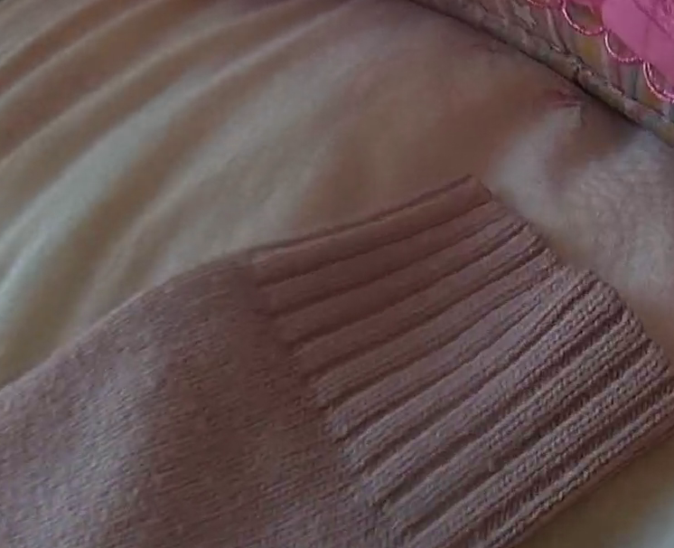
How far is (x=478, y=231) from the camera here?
0.433 feet

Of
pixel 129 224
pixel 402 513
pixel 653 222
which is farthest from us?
pixel 129 224

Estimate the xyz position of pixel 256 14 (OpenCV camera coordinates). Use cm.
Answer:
(-3.1, -10.7, 20.6)

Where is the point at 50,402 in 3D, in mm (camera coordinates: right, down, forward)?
(-75, 30, 128)

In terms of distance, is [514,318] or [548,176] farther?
[548,176]

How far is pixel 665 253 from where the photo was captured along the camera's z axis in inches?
4.73

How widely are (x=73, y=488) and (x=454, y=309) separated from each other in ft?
0.325

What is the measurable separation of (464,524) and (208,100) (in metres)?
0.146

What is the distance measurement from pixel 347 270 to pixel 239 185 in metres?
0.043

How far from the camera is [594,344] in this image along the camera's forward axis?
11.1 cm

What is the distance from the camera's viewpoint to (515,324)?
0.387 feet

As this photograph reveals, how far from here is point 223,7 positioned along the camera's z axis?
21.3 centimetres

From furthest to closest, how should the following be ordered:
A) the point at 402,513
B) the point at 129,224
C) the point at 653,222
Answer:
the point at 129,224, the point at 653,222, the point at 402,513

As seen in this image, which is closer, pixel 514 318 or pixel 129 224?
pixel 514 318

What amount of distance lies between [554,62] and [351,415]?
12.5 centimetres

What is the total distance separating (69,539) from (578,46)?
189 millimetres

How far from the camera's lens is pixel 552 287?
0.121m

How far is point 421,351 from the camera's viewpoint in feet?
0.386

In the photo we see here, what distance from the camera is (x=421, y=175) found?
0.473 feet

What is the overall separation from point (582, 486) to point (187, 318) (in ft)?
0.311

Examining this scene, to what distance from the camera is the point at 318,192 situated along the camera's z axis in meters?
0.143

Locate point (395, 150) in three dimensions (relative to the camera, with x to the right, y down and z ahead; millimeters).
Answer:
(15, -34, 149)

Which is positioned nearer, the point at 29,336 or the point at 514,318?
the point at 514,318
